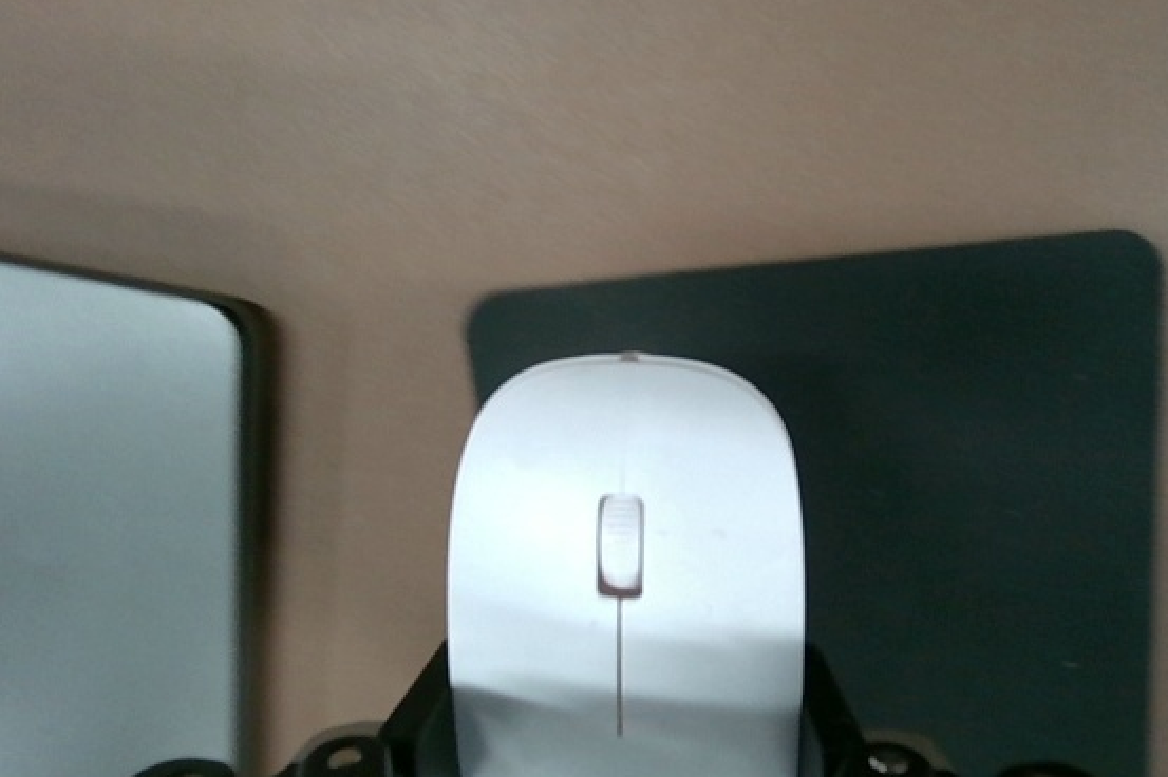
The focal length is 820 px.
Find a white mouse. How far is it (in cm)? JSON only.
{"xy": [626, 613], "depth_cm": 12.2}
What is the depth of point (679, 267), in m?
0.193
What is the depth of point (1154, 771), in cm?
21.0
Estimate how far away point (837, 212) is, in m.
0.186
